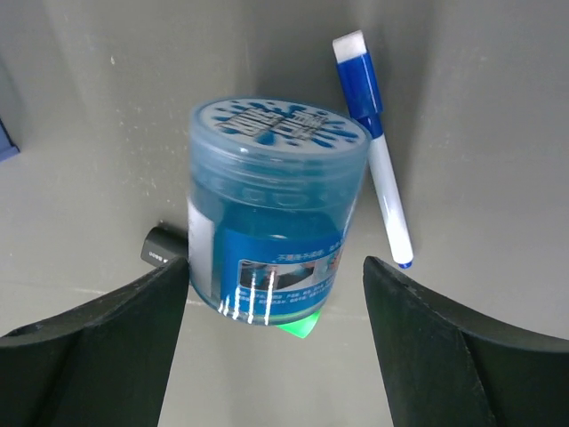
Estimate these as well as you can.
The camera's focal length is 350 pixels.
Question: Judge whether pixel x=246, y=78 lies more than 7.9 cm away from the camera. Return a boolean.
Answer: true

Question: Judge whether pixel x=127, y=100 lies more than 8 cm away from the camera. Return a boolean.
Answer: true

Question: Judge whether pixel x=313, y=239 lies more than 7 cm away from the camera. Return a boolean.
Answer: true

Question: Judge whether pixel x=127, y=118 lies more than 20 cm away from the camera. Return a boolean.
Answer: false

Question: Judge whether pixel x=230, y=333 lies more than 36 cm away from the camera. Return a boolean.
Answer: false

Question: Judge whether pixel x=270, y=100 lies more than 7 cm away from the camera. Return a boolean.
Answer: true

